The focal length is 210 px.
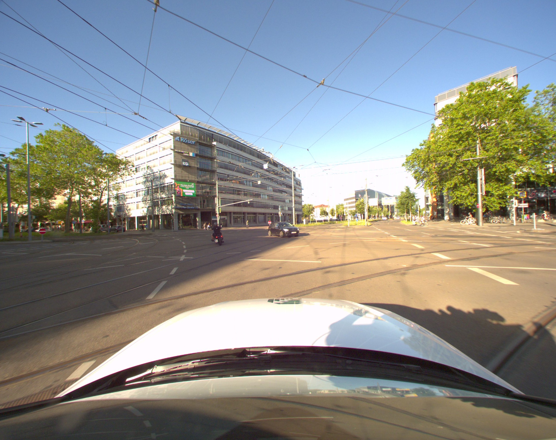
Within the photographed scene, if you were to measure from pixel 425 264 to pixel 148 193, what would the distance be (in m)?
61.3

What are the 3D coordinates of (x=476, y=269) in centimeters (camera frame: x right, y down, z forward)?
(532, 136, 568)

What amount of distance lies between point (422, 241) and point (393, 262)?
23.7ft

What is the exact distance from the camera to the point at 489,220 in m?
32.7

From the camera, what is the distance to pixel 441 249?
9.09m

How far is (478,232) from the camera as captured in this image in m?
17.3

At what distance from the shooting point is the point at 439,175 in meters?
38.7

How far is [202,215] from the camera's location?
185 ft

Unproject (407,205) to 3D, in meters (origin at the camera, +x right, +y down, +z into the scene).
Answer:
(31.82, -3.43, 52.92)

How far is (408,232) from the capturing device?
19449mm

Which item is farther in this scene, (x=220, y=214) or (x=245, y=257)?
(x=220, y=214)

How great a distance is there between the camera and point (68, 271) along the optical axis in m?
7.29

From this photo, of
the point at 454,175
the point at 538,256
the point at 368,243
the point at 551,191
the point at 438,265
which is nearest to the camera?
the point at 438,265

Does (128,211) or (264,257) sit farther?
(128,211)

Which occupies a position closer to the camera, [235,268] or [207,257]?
[235,268]

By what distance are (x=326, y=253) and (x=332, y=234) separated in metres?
11.6

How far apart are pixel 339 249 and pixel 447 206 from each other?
48.8 meters

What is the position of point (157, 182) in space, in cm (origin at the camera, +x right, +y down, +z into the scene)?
(-3046, -876, 5074)

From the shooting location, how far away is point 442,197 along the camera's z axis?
55.4 metres

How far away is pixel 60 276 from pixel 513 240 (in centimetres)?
2060

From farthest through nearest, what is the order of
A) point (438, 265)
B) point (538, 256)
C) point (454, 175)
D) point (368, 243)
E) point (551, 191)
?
1. point (551, 191)
2. point (454, 175)
3. point (368, 243)
4. point (538, 256)
5. point (438, 265)

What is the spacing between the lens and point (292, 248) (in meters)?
11.3

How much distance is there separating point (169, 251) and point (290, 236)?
10847 mm
